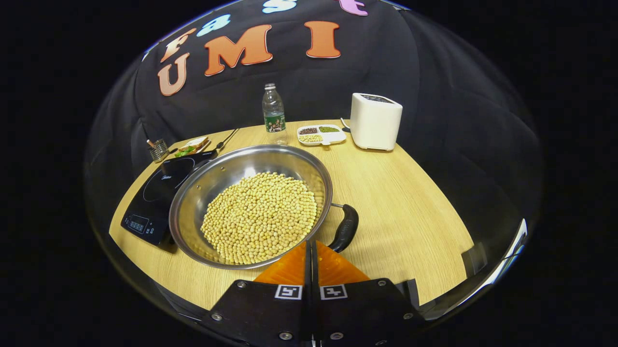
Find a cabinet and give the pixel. This photo doesn't show any cabinet.
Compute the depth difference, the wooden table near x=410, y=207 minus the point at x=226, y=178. -5.3 cm.
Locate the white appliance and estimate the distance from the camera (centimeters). x=375, y=120, 35.4 cm
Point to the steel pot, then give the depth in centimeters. x=193, y=202, 23.0 cm
